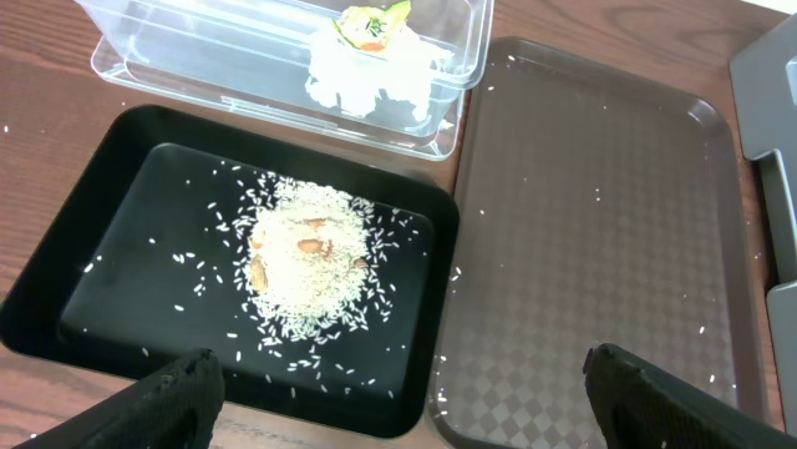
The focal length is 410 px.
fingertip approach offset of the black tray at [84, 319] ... 15.1 centimetres
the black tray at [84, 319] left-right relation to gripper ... left
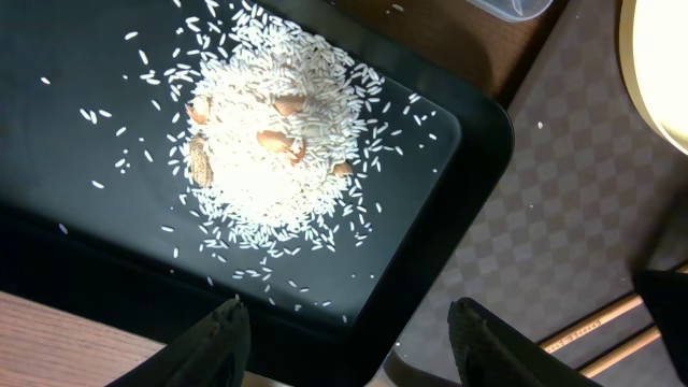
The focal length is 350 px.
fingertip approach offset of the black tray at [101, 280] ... 8.1 centimetres
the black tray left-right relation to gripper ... left
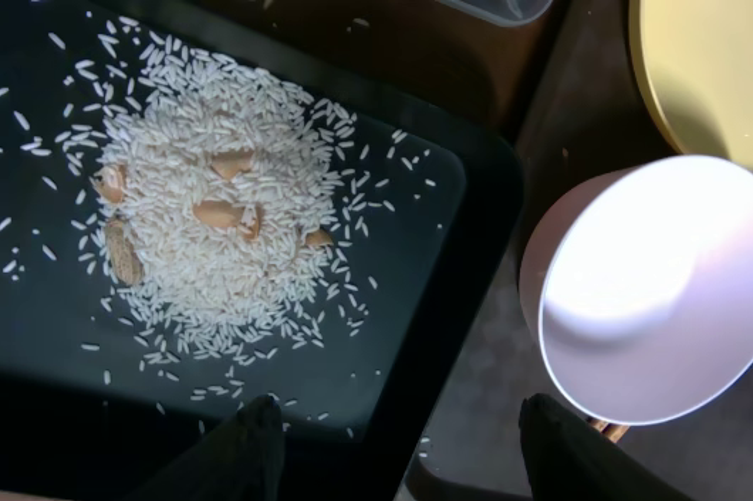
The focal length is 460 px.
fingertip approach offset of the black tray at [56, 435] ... 6.9 centimetres
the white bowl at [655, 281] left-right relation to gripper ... right
